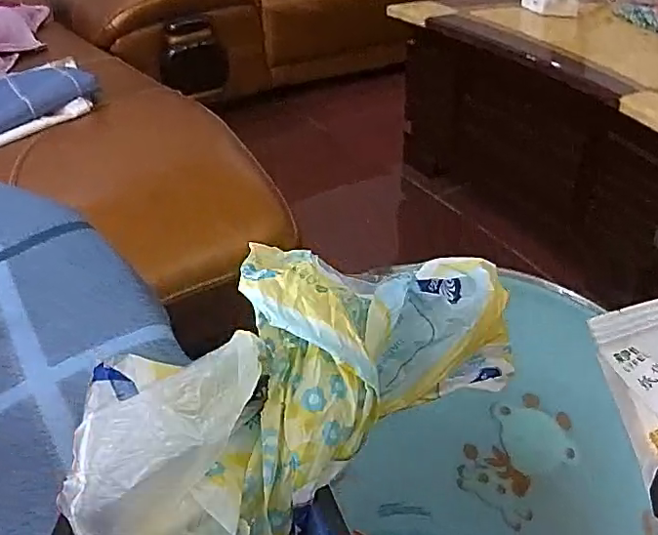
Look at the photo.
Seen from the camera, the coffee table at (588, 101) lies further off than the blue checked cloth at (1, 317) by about 81.0 centimetres.
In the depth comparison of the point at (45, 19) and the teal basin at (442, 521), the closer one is the teal basin at (442, 521).
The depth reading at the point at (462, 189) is 153.6 centimetres.
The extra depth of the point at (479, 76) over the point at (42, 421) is 108.4 centimetres.
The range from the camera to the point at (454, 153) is 147.4 centimetres.
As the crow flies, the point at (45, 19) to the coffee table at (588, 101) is 171.2 centimetres.
